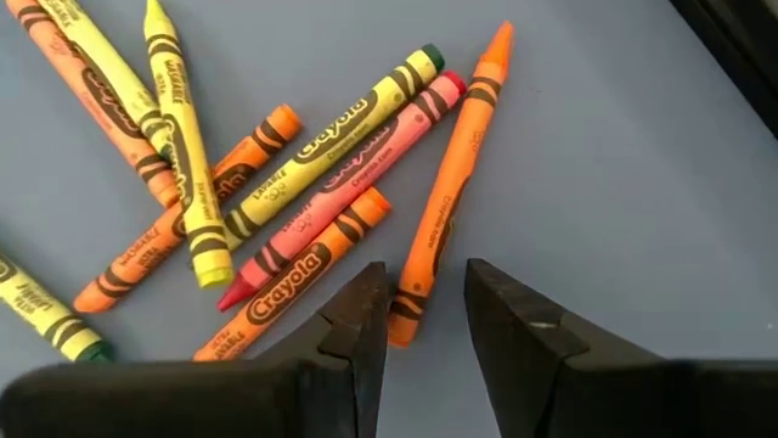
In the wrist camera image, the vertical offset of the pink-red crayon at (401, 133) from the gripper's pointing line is 1.5 in up.
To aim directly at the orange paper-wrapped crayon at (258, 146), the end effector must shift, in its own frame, up.
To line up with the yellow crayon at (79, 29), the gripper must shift left.
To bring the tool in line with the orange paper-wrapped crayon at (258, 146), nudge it left.
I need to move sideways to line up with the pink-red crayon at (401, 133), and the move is 0.3 in to the left.
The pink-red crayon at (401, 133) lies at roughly 4.2 in from the camera.
